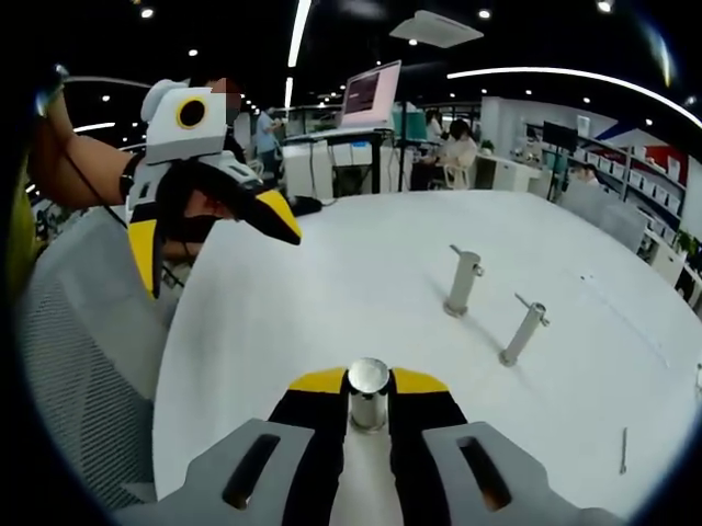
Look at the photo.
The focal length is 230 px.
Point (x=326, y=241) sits 35.2 cm from the camera.
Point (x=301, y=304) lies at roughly 23.3 cm from the camera.
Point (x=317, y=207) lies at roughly 46.4 cm from the camera.
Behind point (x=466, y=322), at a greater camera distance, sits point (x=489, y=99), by 365.1 cm.
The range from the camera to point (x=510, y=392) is 13.8 cm.
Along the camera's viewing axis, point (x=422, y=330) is 20.3 cm out.
